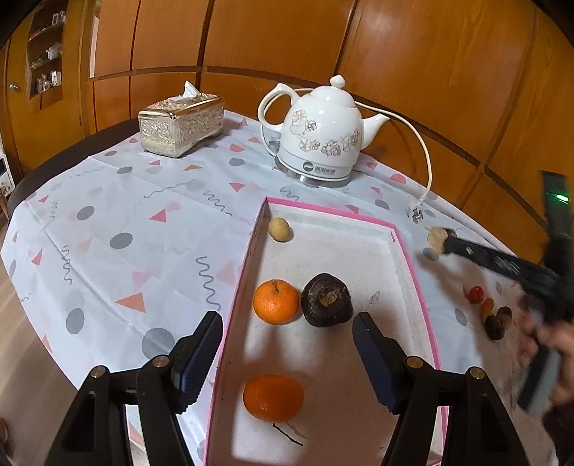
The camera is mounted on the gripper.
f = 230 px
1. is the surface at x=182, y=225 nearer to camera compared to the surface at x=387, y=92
yes
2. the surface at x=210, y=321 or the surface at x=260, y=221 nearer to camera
the surface at x=210, y=321
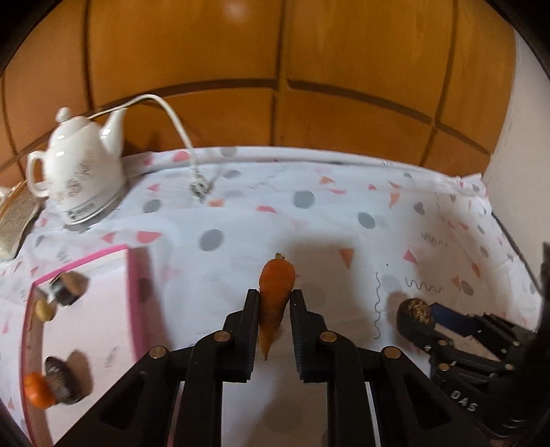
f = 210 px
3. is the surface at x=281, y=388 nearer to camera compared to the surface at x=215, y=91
yes
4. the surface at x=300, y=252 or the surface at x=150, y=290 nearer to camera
the surface at x=150, y=290
